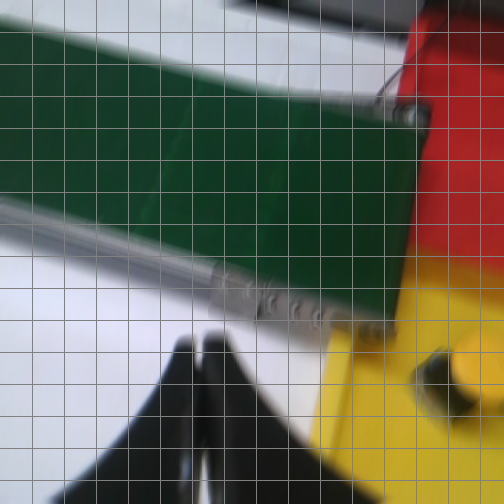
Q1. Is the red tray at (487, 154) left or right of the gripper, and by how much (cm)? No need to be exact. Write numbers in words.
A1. twenty-four centimetres to the right

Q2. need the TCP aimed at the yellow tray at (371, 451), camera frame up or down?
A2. down

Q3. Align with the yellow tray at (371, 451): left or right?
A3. right

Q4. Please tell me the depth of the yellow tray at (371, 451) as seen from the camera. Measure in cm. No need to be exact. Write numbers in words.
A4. thirty-four centimetres

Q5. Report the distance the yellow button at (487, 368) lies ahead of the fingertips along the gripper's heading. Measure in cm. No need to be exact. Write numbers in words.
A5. fifteen centimetres

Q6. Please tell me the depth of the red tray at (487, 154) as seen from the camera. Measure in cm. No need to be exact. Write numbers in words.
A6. forty-five centimetres

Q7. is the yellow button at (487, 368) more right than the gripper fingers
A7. yes

